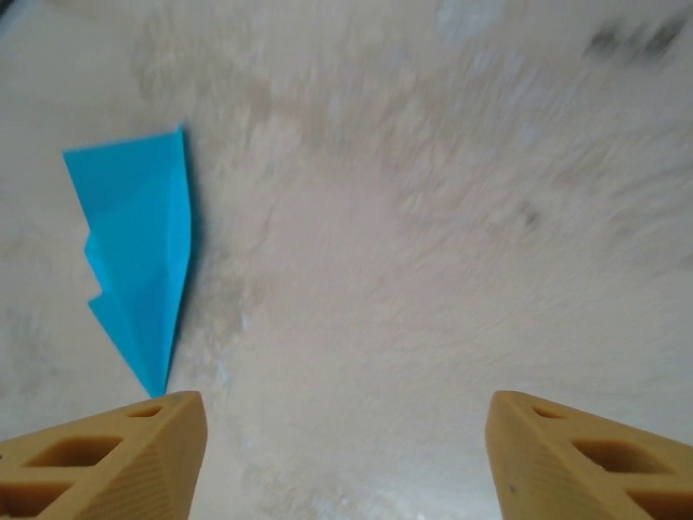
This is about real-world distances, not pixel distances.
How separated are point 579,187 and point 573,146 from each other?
1.7cm

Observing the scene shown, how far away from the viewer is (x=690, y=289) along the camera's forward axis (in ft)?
0.492

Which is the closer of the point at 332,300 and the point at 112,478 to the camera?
the point at 112,478

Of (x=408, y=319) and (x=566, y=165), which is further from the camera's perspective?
(x=408, y=319)

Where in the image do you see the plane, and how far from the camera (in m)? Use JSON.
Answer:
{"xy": [139, 260], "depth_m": 0.305}

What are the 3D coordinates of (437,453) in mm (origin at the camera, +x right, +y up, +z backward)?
(45, -93, -202)

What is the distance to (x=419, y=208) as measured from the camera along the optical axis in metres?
0.209

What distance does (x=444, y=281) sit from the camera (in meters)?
0.201

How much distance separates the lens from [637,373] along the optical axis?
6.24 inches

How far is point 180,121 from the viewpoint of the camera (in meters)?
0.317

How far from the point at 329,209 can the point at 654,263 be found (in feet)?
0.496

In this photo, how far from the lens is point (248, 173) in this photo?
0.906 feet

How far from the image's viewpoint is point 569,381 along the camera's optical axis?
17.1 cm

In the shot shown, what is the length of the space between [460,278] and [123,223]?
9.21 inches

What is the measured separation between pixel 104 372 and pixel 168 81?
255mm

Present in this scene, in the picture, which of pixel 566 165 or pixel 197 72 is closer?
pixel 566 165

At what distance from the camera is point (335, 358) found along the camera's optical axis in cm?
23.7

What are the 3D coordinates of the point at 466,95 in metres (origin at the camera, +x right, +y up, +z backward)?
(0.056, 0.075, -0.196)
